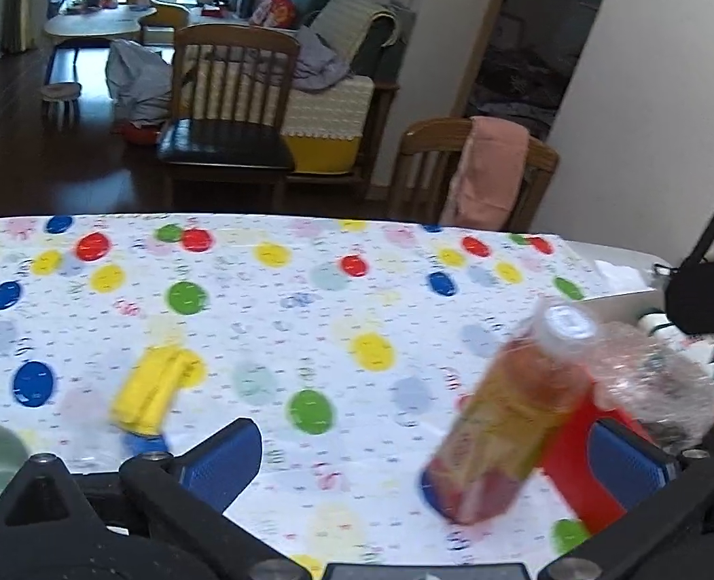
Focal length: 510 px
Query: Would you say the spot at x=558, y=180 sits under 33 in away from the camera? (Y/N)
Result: N
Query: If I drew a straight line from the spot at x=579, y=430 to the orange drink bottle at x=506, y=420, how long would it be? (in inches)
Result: 4.7 in
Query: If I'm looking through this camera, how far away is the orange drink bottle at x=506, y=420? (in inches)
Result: 11.6 in
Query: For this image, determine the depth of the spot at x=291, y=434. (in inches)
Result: 15.6 in
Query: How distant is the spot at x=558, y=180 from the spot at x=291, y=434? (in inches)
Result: 41.8 in
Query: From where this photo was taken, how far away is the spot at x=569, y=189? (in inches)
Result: 46.2 in
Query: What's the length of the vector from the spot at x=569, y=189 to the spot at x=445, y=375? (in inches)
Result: 34.7 in
